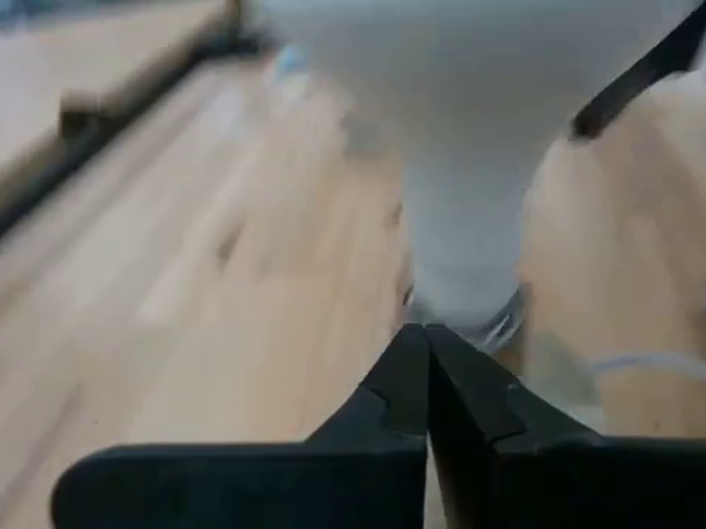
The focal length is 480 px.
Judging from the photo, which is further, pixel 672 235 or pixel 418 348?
pixel 672 235

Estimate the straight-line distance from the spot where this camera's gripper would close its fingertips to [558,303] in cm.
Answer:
15.6

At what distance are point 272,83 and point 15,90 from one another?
16.38 inches

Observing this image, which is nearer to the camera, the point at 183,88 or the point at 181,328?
the point at 181,328

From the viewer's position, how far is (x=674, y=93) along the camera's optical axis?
0.357 meters

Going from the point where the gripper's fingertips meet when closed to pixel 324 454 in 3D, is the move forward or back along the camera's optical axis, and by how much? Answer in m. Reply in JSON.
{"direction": "back", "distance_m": 0.073}

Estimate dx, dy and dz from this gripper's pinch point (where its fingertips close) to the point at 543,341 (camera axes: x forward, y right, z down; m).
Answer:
(0.115, 0.074, 0.017)

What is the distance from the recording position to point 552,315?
233 mm

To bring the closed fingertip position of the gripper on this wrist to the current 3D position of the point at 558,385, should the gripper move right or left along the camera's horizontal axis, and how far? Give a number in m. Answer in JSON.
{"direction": "right", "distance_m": 0.073}

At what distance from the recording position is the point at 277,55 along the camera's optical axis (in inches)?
24.25

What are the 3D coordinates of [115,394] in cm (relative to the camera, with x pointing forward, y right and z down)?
(25.8, -12.5, 6.9)

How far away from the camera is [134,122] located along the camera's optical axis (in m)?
0.534

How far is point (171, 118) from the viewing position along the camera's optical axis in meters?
0.528

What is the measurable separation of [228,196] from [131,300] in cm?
11.1

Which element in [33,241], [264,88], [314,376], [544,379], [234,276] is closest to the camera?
[544,379]

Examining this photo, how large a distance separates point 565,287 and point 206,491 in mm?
237

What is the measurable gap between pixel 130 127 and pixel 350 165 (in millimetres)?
291

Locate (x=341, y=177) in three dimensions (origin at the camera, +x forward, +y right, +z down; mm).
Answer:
(361, -8, -66)

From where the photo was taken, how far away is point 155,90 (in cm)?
57.7

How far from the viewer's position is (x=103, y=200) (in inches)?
16.41

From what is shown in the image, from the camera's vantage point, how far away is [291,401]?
0.228 m

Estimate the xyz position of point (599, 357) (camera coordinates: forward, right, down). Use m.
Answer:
(0.211, 0.113, 0.043)

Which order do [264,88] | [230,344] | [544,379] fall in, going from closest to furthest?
[544,379]
[230,344]
[264,88]

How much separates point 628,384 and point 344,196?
21.5 cm

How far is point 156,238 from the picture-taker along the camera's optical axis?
353mm

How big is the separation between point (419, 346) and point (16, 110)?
0.715 m

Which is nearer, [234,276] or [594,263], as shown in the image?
[594,263]
